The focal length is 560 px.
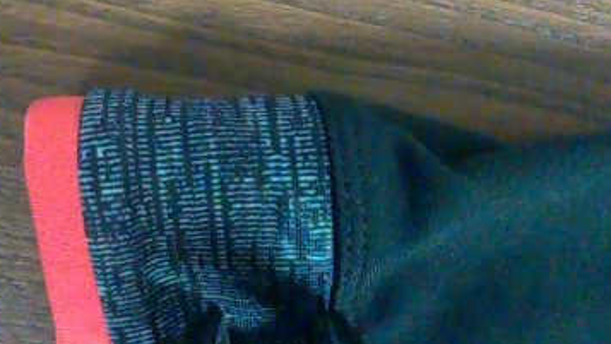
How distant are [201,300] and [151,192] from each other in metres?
0.019

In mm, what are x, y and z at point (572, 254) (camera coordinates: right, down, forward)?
(57, 18, 123)

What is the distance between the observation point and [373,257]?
99 mm

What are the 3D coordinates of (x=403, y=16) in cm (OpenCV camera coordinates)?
(2.1, -3.3, 11.8)

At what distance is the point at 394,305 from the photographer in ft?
0.358

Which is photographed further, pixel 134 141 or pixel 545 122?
pixel 545 122

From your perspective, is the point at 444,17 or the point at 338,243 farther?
the point at 444,17

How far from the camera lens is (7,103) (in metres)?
0.099

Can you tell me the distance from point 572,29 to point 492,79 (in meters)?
0.024

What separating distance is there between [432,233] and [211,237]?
0.044 m

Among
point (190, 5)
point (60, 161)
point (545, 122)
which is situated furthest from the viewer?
point (545, 122)

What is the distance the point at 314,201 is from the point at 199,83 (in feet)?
0.117

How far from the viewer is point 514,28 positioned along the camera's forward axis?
12.5 cm

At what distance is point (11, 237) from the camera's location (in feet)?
0.327

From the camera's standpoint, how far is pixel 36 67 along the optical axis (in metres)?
0.100

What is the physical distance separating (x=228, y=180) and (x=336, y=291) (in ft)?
0.086

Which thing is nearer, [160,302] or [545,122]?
[160,302]

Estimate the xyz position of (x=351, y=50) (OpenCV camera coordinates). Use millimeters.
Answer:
(9, -25, 115)

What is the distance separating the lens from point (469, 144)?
0.122 metres

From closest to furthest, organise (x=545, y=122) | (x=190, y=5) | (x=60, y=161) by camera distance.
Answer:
(x=60, y=161) → (x=190, y=5) → (x=545, y=122)

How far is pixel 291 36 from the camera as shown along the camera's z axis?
112 mm

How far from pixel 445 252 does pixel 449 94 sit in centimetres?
3.4

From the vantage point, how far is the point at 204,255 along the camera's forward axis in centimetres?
8.8
